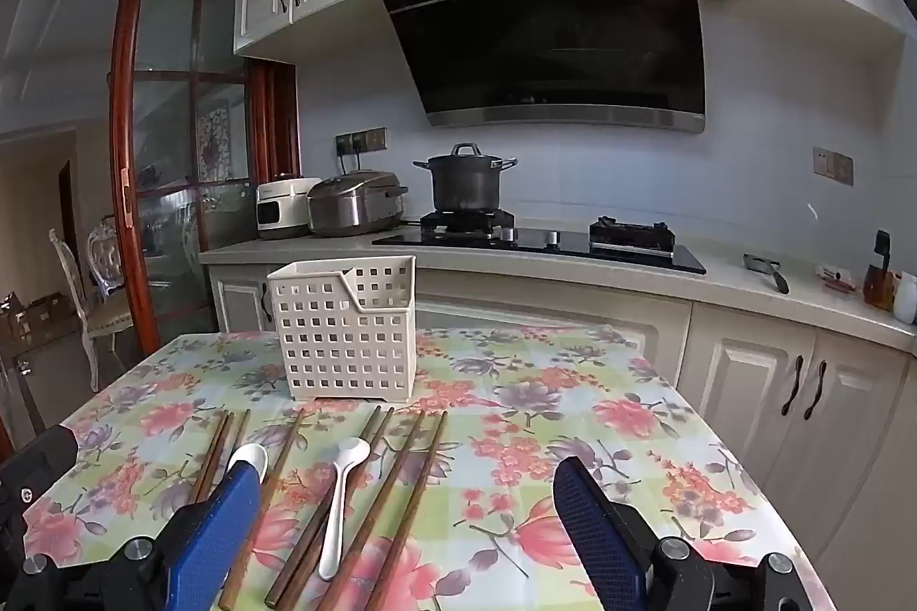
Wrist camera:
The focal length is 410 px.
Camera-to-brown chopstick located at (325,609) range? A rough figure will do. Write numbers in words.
Twenty-one centimetres
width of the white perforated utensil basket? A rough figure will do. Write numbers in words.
Fifteen centimetres
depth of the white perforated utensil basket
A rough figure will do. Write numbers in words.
Forty-two centimetres
